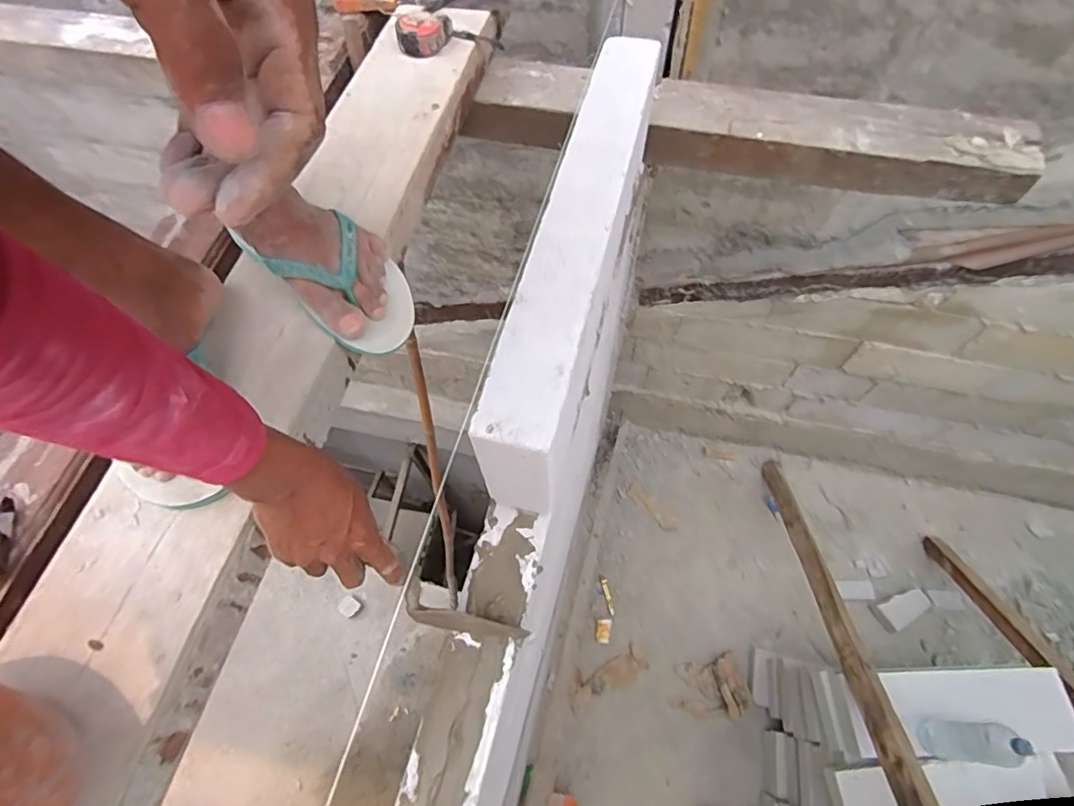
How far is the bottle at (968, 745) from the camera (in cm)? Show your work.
Opposite edges: (915, 735), (1033, 748)
Real size ≈ 28.9 cm
Size in the image = √((1033 - 915)² + (748 - 735)²) = 119 px
Focal length ≈ 550 px
Depth = focal length × real size / size in the image = 550 × 28.9 / 119 = 133.6 cm
